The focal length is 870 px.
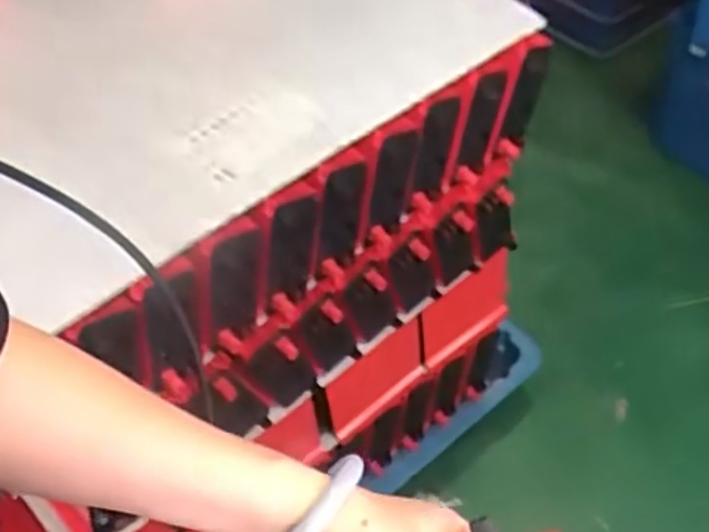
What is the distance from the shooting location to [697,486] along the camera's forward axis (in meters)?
1.419

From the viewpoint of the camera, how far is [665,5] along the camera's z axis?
1885 mm

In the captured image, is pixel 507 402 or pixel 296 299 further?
pixel 507 402

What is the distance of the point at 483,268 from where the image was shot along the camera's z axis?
45.30 inches

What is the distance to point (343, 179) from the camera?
891 millimetres

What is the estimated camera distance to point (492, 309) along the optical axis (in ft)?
4.033

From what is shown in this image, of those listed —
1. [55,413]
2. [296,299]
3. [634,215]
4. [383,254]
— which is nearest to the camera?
[55,413]

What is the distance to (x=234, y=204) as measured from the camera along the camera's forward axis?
2.627ft

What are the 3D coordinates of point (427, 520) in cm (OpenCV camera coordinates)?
(4.1, 14.3, 47.2)

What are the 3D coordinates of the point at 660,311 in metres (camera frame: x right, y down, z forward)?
(0.571, 0.085, 1.594)

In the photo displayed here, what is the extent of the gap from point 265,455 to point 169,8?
706 millimetres

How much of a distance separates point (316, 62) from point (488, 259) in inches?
12.98

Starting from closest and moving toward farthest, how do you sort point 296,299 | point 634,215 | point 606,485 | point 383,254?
point 296,299 → point 383,254 → point 606,485 → point 634,215

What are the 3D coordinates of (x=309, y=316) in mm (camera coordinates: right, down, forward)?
(-49, 58, 967)

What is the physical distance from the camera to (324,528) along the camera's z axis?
1.448 feet

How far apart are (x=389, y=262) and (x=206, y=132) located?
10.43 inches

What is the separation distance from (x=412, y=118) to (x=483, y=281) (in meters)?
0.339

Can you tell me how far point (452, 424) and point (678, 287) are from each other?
0.549 metres

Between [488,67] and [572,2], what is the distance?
1.064 meters

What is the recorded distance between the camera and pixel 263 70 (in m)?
1.051

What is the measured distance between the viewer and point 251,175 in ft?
2.674

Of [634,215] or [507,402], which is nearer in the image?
[507,402]

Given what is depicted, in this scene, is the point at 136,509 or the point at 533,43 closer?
the point at 136,509
